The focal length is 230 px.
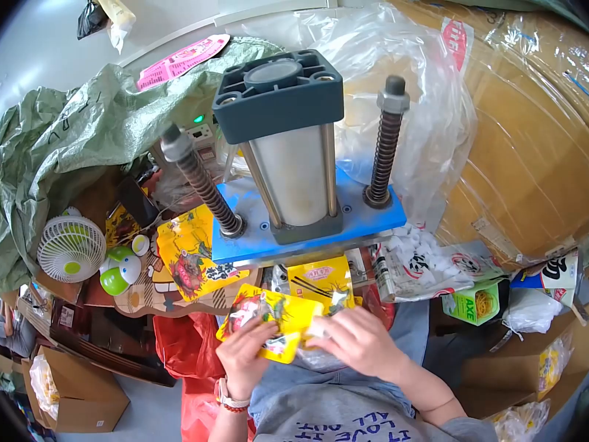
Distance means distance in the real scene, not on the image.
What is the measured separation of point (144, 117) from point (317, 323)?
40.8 cm

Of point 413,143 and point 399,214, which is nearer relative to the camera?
point 413,143

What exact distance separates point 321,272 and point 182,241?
321mm

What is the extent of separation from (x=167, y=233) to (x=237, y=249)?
330 mm

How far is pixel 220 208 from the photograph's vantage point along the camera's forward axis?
231mm

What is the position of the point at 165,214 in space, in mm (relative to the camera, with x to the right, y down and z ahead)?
(-404, -18, 624)

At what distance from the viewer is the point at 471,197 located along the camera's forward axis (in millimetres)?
238

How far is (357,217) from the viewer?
0.838ft

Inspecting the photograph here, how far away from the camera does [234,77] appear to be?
0.443 ft

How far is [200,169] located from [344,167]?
0.564ft

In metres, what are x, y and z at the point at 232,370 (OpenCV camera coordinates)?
(-0.088, 0.209, 0.257)

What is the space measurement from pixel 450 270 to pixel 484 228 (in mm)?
193

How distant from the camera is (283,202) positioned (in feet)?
0.65

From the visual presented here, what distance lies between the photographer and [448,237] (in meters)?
0.33

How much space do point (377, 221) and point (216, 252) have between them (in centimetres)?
19.3

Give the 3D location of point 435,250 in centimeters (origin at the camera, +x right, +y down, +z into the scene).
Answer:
(30.2, 6.4, 41.5)

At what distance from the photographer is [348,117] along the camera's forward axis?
0.21 m

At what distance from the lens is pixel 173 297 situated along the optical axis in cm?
48.9

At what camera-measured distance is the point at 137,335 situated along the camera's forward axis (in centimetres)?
119.9
